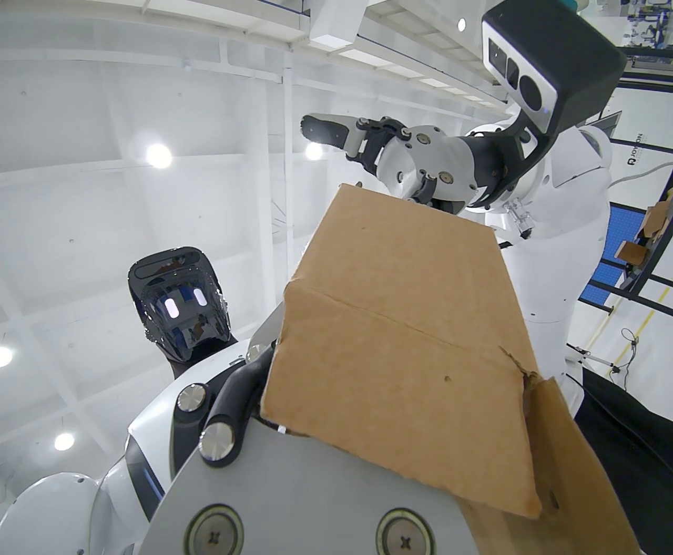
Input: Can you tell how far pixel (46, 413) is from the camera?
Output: Its depth is about 3.42 m.
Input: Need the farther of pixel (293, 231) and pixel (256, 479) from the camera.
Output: Pixel (293, 231) is further away.
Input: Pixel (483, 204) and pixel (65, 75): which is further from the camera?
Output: Pixel (65, 75) is the farther one.
